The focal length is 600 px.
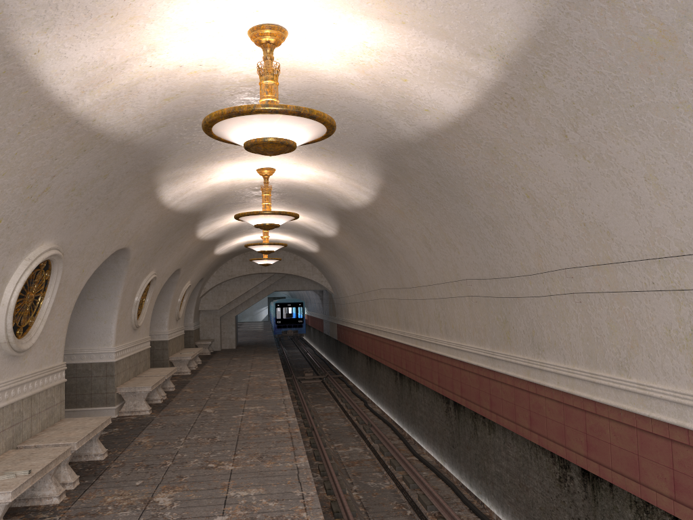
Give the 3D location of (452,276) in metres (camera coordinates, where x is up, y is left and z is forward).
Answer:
(-0.24, -1.55, 8.78)

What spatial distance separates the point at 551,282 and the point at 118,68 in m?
4.32

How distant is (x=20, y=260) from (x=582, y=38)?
5.34 m

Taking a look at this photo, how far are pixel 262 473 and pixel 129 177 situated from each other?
12.3ft

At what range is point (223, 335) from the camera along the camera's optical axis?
1006 inches

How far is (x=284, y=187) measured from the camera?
10.9 m

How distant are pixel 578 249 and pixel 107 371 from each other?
849 cm

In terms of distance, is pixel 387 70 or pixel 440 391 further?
pixel 440 391

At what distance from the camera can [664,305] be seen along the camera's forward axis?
433 cm

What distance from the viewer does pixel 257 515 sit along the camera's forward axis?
549 cm

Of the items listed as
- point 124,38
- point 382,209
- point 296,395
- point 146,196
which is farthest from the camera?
point 296,395

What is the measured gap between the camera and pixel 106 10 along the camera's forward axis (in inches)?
147

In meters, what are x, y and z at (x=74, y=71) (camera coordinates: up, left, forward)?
(1.33, 1.92, 4.24)

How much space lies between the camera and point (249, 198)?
11.7 m

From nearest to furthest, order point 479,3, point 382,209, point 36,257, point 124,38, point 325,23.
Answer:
point 479,3 < point 124,38 < point 325,23 < point 36,257 < point 382,209

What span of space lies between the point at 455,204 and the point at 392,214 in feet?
8.08

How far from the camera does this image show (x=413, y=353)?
12061 mm

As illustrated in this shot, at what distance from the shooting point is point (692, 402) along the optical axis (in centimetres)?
414

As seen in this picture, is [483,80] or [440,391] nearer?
[483,80]

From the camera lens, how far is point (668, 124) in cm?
350

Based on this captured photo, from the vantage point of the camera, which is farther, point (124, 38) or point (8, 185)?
point (8, 185)

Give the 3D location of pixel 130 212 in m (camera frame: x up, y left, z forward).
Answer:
(0.66, 2.96, 8.25)

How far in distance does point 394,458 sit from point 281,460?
4.32m
